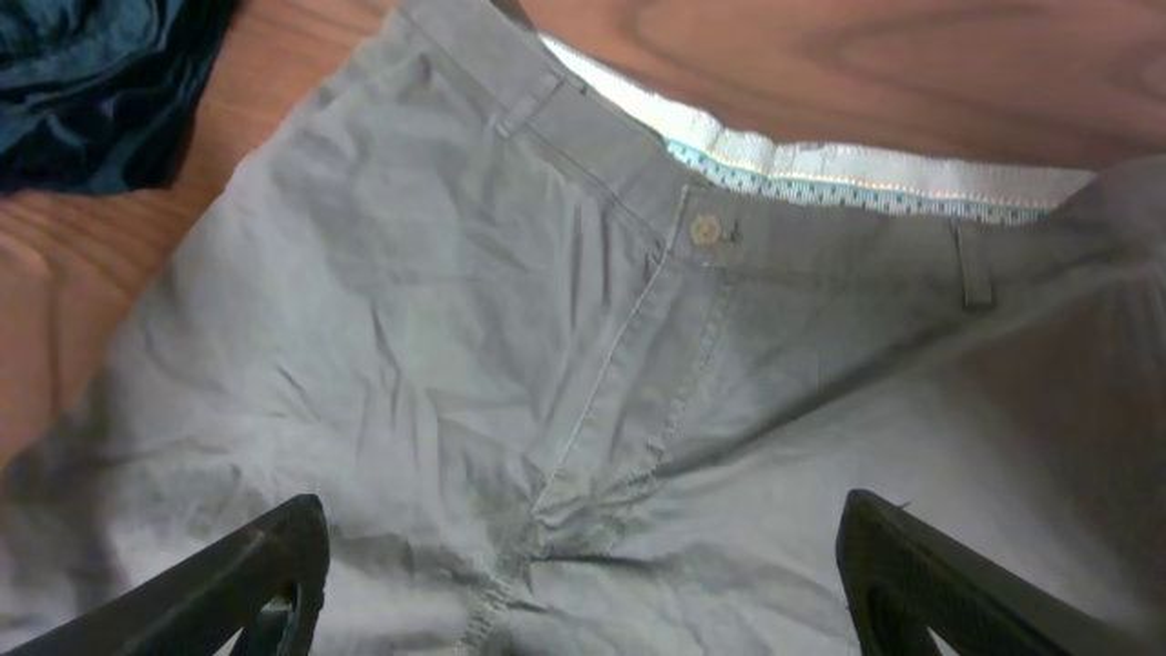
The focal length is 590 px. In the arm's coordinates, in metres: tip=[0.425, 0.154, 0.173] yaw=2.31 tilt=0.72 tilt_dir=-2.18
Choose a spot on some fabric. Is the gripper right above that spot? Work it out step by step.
Fabric: pixel (580, 361)
Where the gripper would land: (657, 509)
Gap right in the image ≈ -0.035 m
Gap up in the image ≈ 0.070 m
Image right, in the arm's axes = (cos(yaw), sin(yaw)) = (cos(2.31), sin(2.31)) = (-0.674, 0.739)
Image up, in the arm's axes = (-sin(yaw), cos(yaw)) = (-0.739, -0.674)
Move = gap right × image right + gap up × image up = -0.035 × (-0.674, 0.739) + 0.070 × (-0.739, -0.674) = (-0.028, -0.073) m
Goal = tip + move = (0.425, 0.154) + (-0.028, -0.073) = (0.397, 0.081) m
Distance to move = √((-0.028)² + (-0.073)²) = 0.078 m
Lined up (within 0.02 m)? 0.078 ≥ 0.02, so no
